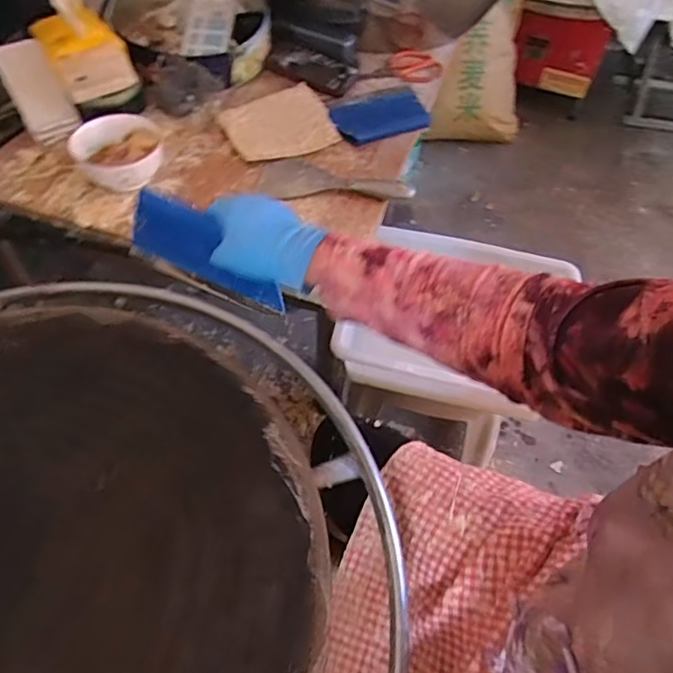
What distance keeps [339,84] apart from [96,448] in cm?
72.3

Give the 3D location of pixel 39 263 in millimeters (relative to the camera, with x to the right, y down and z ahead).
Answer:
(-584, -144, 1075)

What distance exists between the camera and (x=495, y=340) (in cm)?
40.4

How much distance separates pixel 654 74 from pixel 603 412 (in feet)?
6.713

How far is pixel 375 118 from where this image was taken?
34.82 inches

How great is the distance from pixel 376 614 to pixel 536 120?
1742mm

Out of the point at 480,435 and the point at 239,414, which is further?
the point at 480,435

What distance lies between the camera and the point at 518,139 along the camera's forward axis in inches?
71.09

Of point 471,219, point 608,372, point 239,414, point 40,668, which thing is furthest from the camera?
point 471,219

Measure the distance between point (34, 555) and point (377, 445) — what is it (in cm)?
35.7

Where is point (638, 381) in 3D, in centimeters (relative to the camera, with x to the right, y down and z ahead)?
(15.9, 2.4, 28.9)

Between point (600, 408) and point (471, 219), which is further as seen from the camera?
point (471, 219)

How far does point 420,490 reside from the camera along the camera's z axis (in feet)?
1.910

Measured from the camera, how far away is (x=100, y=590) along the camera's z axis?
1.460 feet

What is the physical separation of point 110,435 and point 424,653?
0.378 m

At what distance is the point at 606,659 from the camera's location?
0.221 m

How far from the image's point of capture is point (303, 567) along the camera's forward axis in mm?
464

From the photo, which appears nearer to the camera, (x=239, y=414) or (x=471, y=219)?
(x=239, y=414)

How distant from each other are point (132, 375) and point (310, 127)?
0.501m

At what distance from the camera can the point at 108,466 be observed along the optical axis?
1.672 feet

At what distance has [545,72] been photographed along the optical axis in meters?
1.787

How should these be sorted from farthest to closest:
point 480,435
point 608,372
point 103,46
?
point 480,435, point 103,46, point 608,372

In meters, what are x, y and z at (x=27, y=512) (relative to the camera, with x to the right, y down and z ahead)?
(-0.270, 0.154, 0.478)
